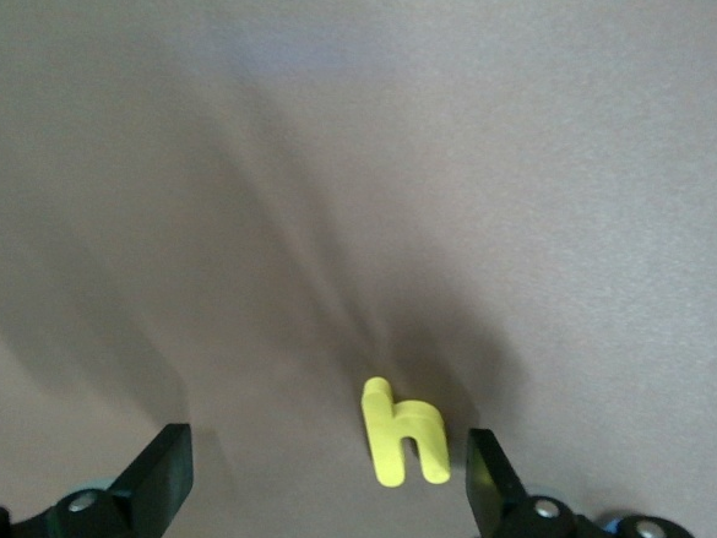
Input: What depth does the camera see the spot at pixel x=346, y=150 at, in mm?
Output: approximately 131 mm
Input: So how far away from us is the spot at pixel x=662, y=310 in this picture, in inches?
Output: approximately 5.1 in
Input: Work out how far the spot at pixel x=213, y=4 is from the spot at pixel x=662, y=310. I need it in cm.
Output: approximately 14.7 cm
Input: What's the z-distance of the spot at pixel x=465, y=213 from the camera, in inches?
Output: approximately 5.1 in
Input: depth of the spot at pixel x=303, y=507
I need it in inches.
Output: approximately 6.4 in
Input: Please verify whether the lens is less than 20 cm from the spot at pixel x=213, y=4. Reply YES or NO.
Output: YES
